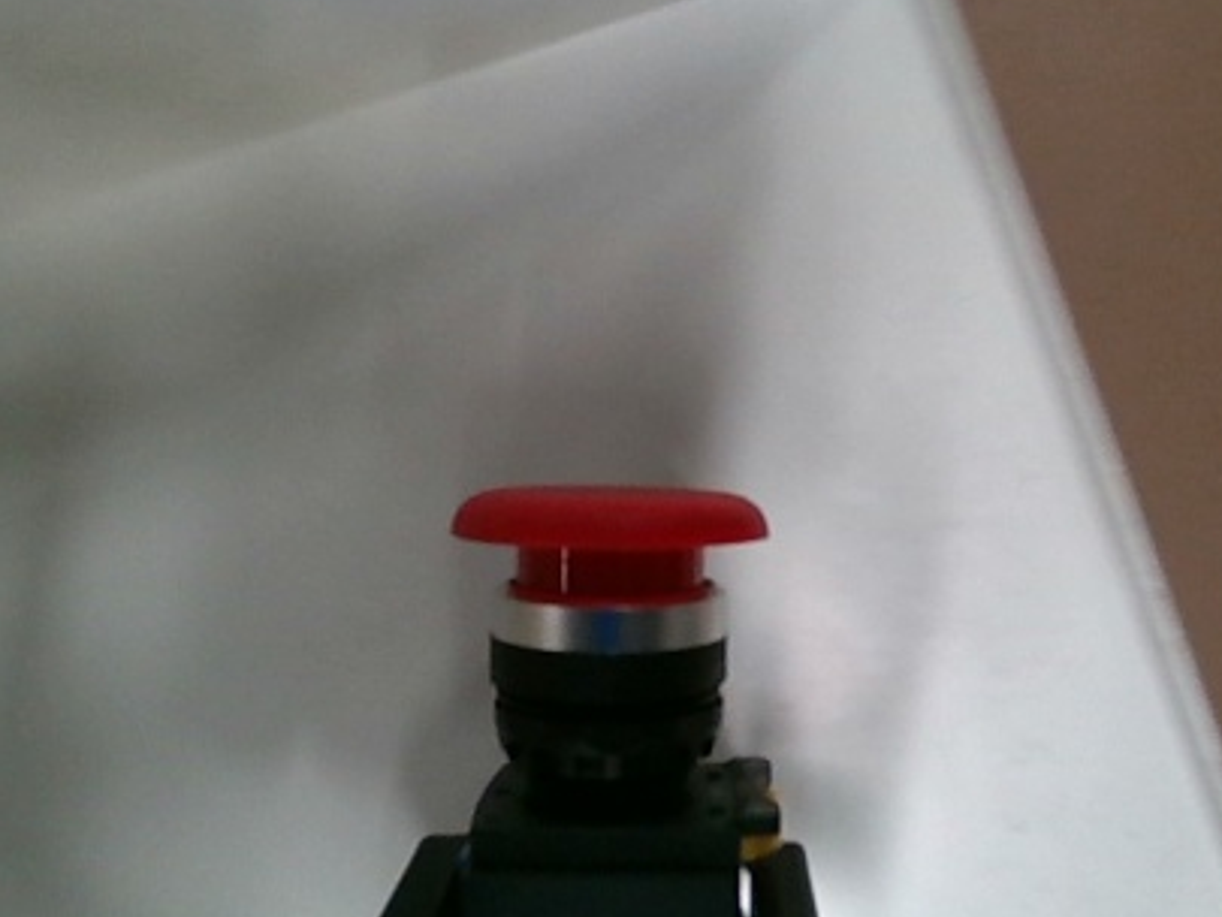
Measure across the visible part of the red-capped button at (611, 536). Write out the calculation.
Physical size ≈ 1.3 cm
Edges: (611, 487), (611, 601)
Size in pixels = 601 − 487 = 114 px
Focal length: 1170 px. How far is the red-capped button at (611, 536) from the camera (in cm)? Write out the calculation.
Depth = focal length × physical size ÷ size in pixels = 1170 × 1.3 ÷ 114 = 13.3 cm
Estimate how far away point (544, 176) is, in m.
0.183
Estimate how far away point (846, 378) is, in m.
0.184
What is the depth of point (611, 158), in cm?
18.4
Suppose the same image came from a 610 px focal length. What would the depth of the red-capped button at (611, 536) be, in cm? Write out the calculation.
Depth = focal length × physical size ÷ size in pixels = 610 × 1.3 ÷ 114 = 7.0 cm
